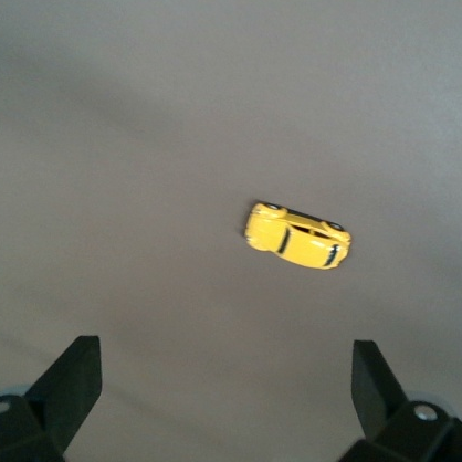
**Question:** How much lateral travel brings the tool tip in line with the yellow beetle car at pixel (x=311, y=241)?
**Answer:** Right by 6 cm

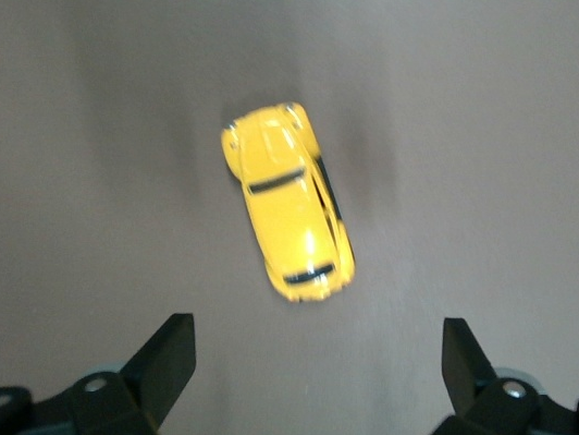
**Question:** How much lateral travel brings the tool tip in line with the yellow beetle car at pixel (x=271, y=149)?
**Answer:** Left by 3 cm

